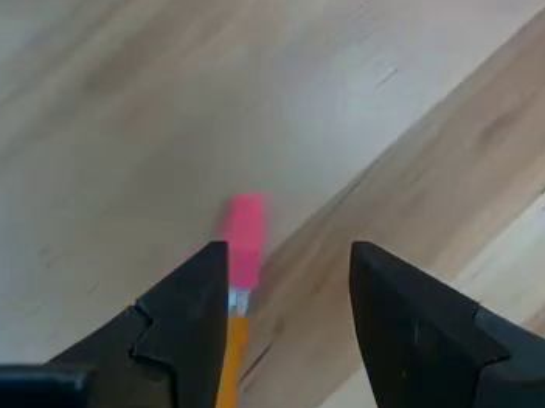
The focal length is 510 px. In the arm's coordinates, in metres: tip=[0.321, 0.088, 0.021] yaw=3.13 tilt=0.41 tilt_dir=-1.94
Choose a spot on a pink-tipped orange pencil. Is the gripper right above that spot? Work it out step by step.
Pink-tipped orange pencil: at (246, 219)
Spot straight below the gripper: (270, 251)
Error right in the picture ≈ -0.007 m
Error up in the picture ≈ 0.009 m
Picture right, in the arm's axes = (cos(yaw), sin(yaw)) = (cos(3.13), sin(3.13)) = (-1.000, 0.012)
Picture up, in the arm's axes = (-sin(yaw), cos(yaw)) = (-0.012, -1.000)
Move = error right * picture right + error up * picture up = -0.007 * (-1.000, 0.012) + 0.009 * (-0.012, -1.000) = (0.007, -0.009) m
Goal = tip + move = (0.321, 0.088) + (0.007, -0.009) = (0.328, 0.079) m
Distance to move = sqrt(0.007^2 + (-0.009)^2) = 0.011 m
Lined up (within 0.02 m)? 0.011 < 0.02, so yes
